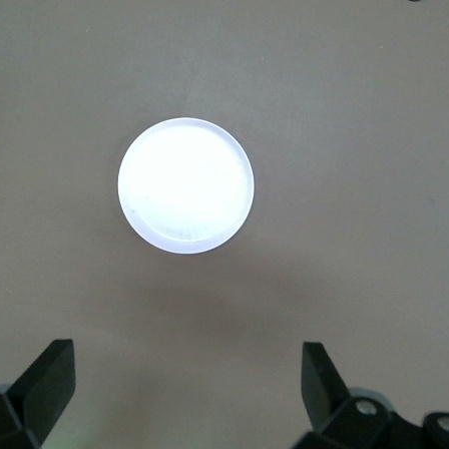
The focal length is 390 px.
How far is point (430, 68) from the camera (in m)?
0.520
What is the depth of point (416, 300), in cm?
56.0
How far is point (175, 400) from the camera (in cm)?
58.9
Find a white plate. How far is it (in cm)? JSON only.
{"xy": [186, 182], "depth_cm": 54.3}
